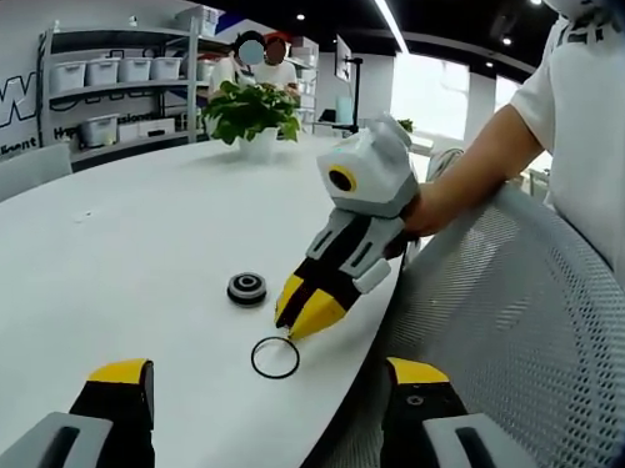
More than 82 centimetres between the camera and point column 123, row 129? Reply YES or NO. YES
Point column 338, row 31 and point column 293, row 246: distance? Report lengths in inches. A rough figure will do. around 221 inches
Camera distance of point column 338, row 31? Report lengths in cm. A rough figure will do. around 418 centimetres
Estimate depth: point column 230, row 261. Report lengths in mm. around 345 millimetres
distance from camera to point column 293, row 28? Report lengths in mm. around 3885 millimetres
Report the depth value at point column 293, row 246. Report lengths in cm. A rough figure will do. around 40 centimetres
